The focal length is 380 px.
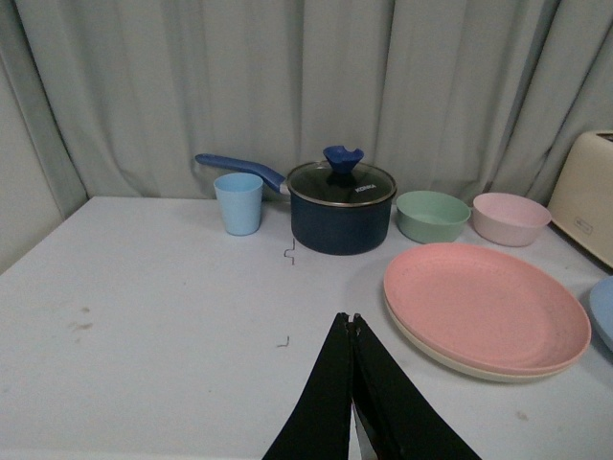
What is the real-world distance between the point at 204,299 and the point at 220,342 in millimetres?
81

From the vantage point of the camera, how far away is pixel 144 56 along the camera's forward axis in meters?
0.555

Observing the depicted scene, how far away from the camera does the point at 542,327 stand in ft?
1.440

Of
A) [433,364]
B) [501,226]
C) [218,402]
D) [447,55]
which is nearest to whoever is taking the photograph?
[218,402]

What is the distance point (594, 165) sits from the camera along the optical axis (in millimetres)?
570

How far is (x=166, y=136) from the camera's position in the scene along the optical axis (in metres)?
0.629

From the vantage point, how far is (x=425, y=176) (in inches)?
26.43

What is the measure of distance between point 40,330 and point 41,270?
13.4 cm

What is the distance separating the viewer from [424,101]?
58.7cm

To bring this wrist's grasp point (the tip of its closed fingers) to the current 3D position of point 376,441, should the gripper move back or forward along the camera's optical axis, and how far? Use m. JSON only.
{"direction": "back", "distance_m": 0.031}

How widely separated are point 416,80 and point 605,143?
295mm

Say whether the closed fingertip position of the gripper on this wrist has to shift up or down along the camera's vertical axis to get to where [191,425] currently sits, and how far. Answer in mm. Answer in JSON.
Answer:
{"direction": "down", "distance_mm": 151}

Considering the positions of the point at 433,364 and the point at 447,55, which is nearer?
the point at 433,364

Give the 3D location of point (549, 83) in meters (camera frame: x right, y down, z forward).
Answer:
(0.367, -0.229, 0.571)

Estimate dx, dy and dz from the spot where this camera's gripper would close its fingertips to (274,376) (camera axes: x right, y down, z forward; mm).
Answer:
(-41, 122, 288)

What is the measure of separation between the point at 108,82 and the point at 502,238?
0.664 meters

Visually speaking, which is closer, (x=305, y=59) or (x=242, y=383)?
(x=242, y=383)

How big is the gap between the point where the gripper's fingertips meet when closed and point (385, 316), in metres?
0.380

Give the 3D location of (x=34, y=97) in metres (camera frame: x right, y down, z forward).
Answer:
(-0.413, -0.211, 0.577)

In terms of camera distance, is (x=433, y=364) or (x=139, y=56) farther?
(x=139, y=56)

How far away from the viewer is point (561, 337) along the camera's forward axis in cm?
41.6

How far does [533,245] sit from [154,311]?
1.899 feet

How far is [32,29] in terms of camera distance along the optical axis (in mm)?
539

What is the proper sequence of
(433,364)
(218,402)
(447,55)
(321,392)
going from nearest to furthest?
(321,392)
(218,402)
(433,364)
(447,55)

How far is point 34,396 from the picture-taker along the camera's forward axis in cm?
36.7

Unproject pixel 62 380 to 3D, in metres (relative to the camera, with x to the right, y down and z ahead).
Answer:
(-0.246, 0.146, 0.382)

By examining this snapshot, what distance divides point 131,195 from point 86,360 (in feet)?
1.286
